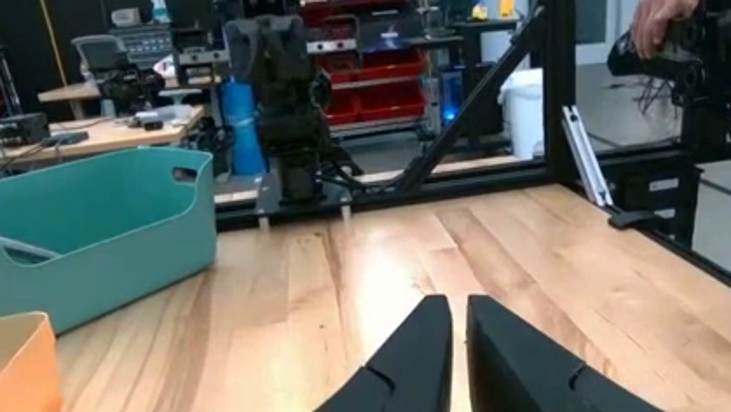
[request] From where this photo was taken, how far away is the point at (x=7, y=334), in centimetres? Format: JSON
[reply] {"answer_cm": 42.4}
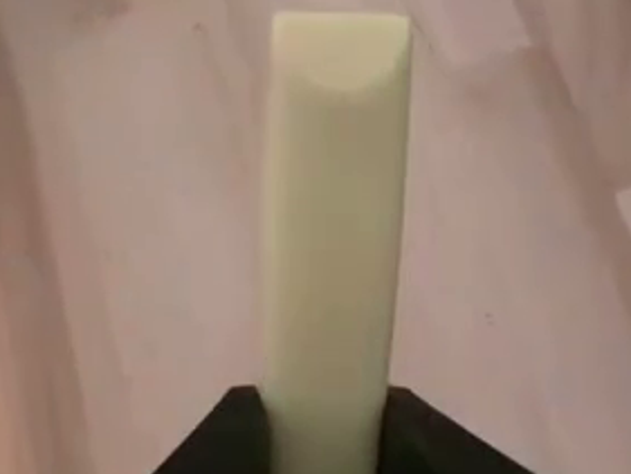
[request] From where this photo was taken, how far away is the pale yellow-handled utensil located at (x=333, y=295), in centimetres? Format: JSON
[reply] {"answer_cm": 9.5}
